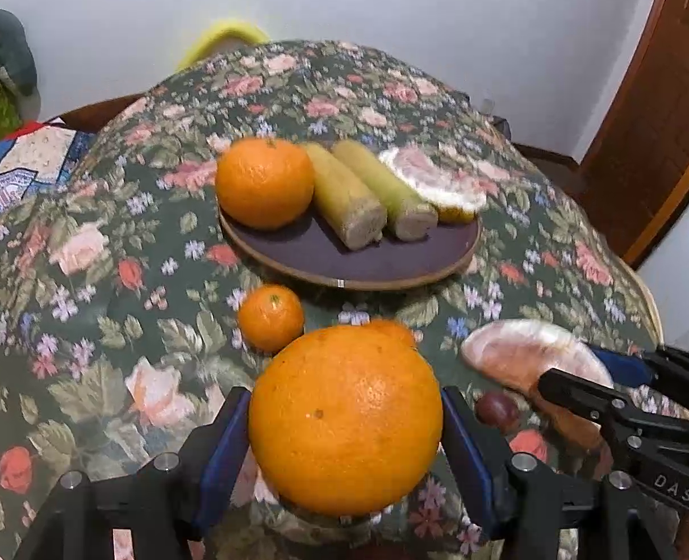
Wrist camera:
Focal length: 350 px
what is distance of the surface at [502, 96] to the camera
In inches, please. The surface at [502, 96] sits 60.1 inches from the camera.
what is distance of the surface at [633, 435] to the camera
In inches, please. The surface at [633, 435] sits 3.8 inches from the camera.
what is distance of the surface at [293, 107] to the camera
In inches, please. The surface at [293, 107] sits 15.9 inches from the camera.
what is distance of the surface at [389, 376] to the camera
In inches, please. The surface at [389, 376] sits 3.7 inches from the camera.
